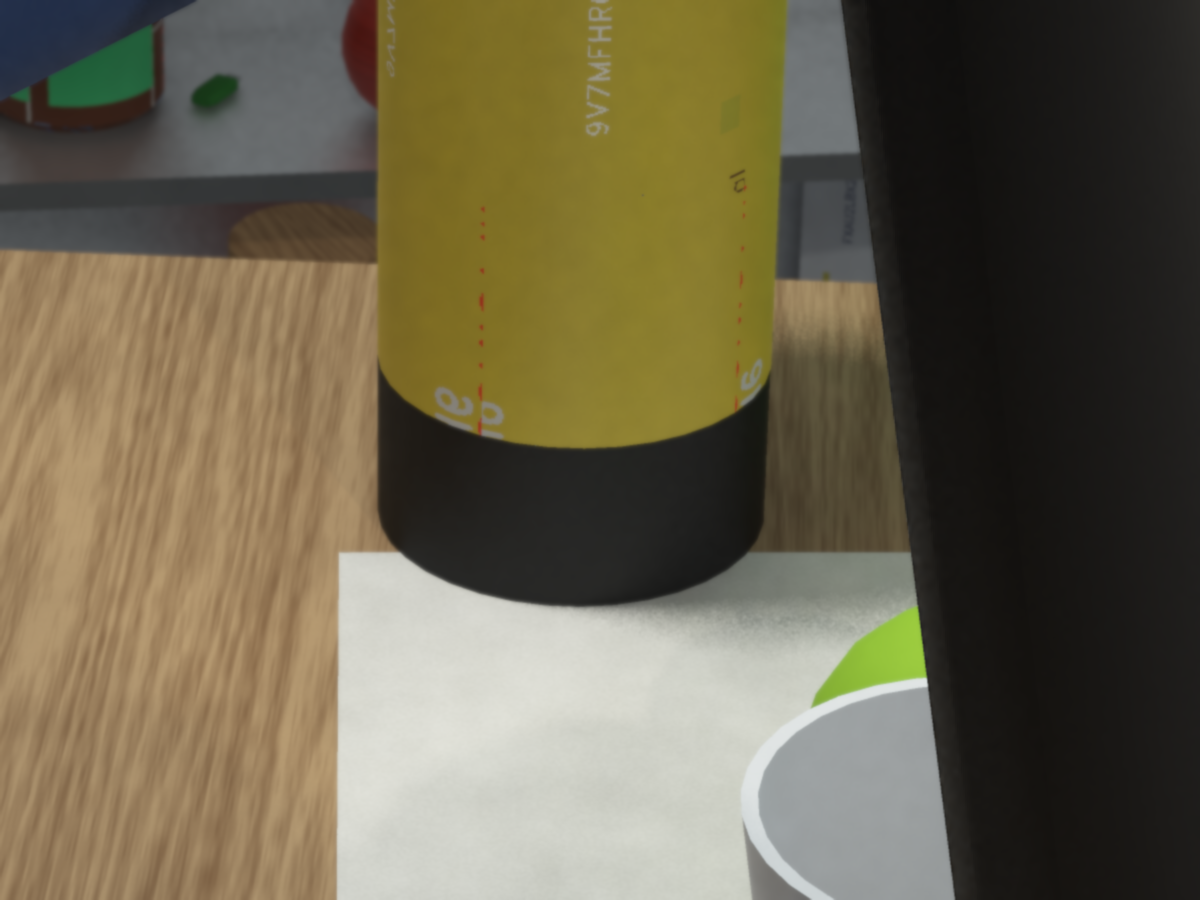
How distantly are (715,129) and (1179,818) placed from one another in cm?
46.4

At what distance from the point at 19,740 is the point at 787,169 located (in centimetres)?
145.2

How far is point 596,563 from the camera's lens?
44.38 inches

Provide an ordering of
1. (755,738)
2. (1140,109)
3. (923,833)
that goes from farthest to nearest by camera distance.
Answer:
(755,738) > (923,833) > (1140,109)

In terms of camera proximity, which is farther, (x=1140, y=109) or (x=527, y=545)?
(x=527, y=545)

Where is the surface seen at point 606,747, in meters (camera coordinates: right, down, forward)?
(0.001, 0.063, 1.082)

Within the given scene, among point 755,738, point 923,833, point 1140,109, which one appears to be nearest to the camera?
point 1140,109

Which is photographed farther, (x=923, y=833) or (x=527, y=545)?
(x=527, y=545)

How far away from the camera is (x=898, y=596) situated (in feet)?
3.738

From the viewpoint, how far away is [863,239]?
2629 millimetres

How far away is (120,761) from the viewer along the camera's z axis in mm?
1074

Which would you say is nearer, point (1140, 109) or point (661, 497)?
point (1140, 109)

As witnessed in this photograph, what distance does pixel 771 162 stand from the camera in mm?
1112

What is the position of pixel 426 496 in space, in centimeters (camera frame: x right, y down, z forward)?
(-3.8, 1.0, 113.5)

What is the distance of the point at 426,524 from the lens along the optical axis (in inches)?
44.80

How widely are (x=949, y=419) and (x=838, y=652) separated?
48.3cm

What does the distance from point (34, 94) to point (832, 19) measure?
0.423 metres

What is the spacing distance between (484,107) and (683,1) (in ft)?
0.157

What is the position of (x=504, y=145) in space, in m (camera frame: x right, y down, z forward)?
(-0.020, -0.064, 1.081)

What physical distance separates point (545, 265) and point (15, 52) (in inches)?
15.84

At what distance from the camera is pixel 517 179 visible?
42.65 inches

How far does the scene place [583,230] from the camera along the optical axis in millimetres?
1087

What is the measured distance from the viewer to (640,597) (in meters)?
1.134
